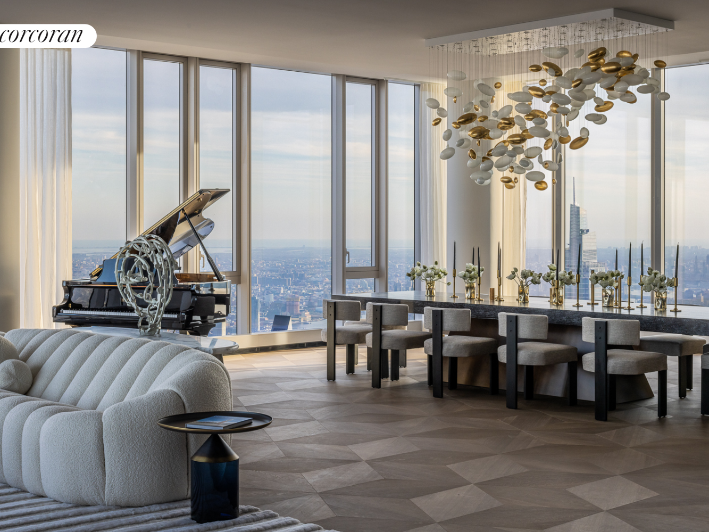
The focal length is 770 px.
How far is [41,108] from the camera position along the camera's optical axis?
838cm

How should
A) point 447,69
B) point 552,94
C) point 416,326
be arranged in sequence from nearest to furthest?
point 552,94 → point 447,69 → point 416,326

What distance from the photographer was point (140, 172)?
917 cm

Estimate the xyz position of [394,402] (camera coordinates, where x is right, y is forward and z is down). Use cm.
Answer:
(36, 674, 120)

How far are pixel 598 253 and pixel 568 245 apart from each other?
0.46m

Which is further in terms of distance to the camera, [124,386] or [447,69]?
[447,69]

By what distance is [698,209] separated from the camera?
994 centimetres

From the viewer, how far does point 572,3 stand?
21.8 feet

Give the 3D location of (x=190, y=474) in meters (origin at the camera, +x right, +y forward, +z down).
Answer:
(-0.82, 3.83, 1.04)

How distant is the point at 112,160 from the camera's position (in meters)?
9.05

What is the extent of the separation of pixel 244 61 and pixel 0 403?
21.7 ft

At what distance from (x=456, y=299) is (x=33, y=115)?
4963 mm

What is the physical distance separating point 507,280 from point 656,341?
4383 mm

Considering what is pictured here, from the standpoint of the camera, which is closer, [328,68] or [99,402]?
[99,402]

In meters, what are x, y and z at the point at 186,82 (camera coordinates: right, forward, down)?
(-2.09, 9.55, -2.28)

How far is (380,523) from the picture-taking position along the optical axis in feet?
12.3

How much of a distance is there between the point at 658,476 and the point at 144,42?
6.93 m

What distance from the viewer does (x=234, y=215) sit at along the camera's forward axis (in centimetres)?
999

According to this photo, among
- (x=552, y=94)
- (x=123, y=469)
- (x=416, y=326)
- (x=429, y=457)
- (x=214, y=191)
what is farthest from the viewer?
(x=416, y=326)

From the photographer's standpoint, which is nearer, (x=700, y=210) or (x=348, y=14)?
(x=348, y=14)

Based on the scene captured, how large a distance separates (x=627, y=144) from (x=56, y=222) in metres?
7.35

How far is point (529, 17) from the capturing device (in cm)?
713

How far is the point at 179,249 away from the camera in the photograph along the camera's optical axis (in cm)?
810
